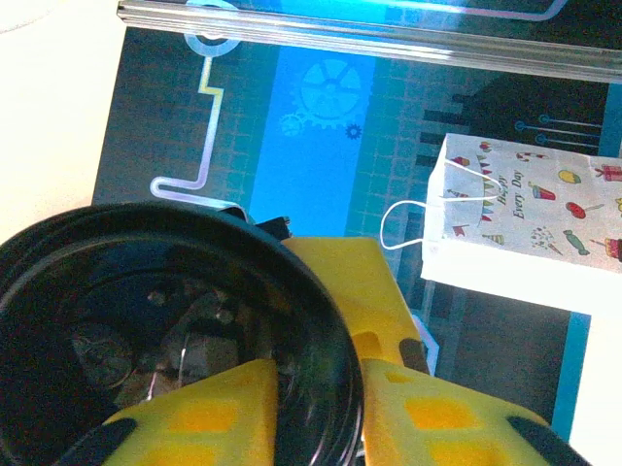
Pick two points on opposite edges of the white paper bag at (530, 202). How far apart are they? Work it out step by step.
Physical span ≈ 23.6 cm
Opposite edges: (515, 298), (539, 147)
Apparent span = √((539 - 515)² + (298 - 147)²) = 153 px
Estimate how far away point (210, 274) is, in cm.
9.5
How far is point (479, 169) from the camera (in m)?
0.55
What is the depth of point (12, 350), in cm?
9.0
